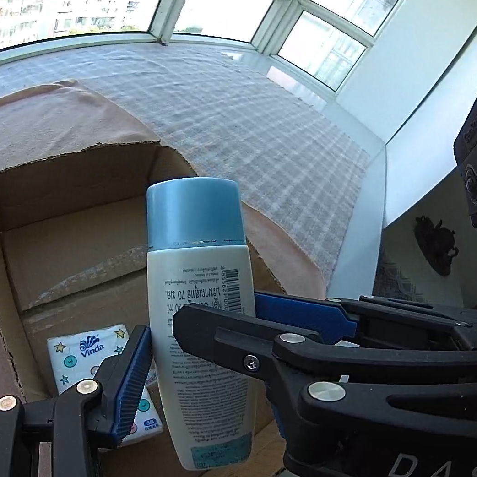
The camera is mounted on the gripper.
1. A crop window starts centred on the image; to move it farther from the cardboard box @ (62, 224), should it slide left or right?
Right.
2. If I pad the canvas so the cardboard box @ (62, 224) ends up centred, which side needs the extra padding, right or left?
Left.
